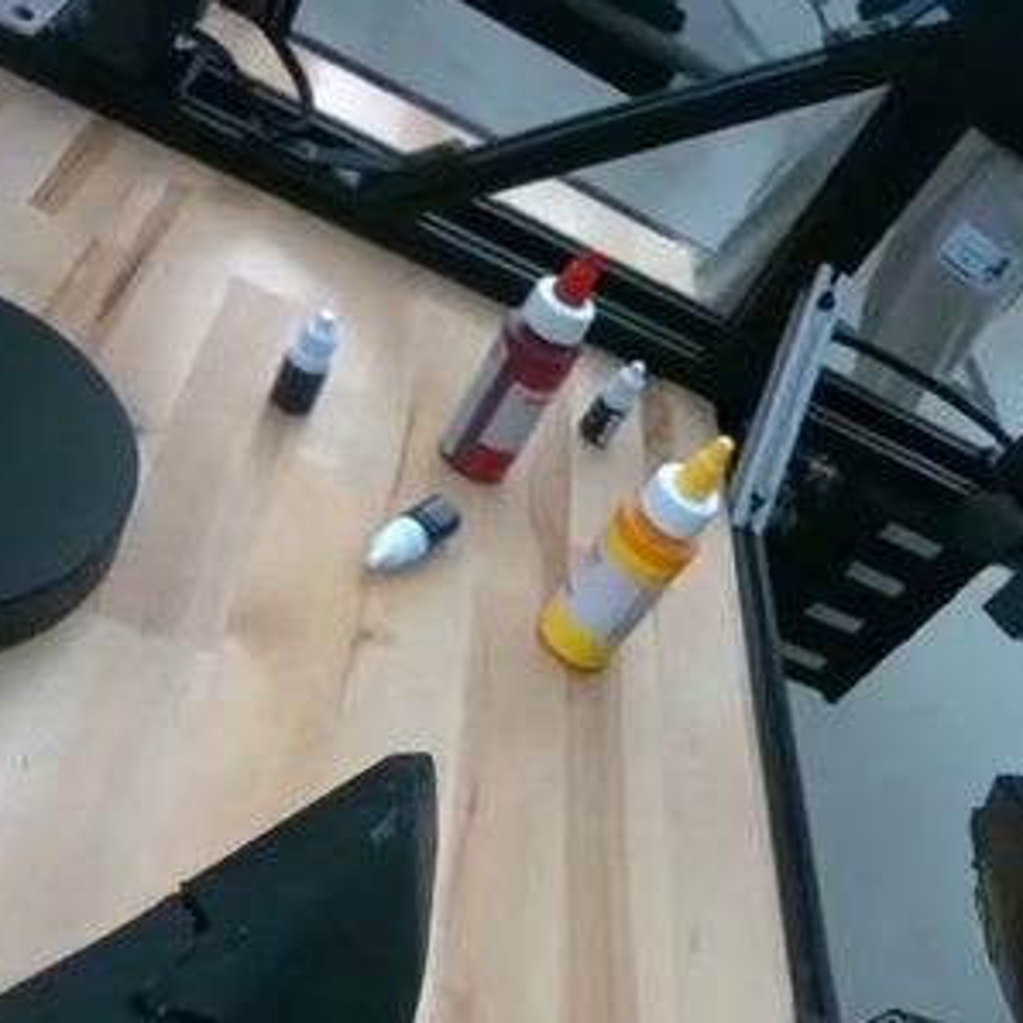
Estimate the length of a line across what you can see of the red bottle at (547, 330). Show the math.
Actual size: about 11.4 cm
Endpoints: (463, 471), (594, 253)
Apparent size = sqrt((594 - 463)^2 + (471 - 253)^2) = 254 px
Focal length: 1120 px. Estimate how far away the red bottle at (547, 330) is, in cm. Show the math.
Depth = focal length * actual size / apparent size = 1120 * 11.4 / 254 = 50.3 cm
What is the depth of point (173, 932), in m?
0.069
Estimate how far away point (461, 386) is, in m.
0.553
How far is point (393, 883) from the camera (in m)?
0.087
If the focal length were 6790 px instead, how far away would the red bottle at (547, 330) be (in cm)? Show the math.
Depth = focal length * actual size / apparent size = 6790 * 11.4 / 254 = 304.7 cm
